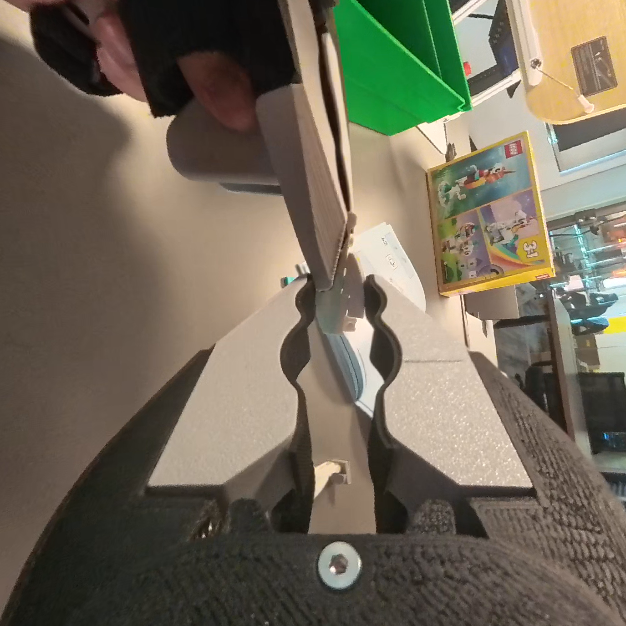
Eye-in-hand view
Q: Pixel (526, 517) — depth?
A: From the viewpoint of this photo, pixel (526, 517) is 2.2 in away.
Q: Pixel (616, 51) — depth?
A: From the viewpoint of this photo, pixel (616, 51) is 16.9 in away.
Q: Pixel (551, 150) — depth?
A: From the viewpoint of this photo, pixel (551, 150) is 158.2 in away.
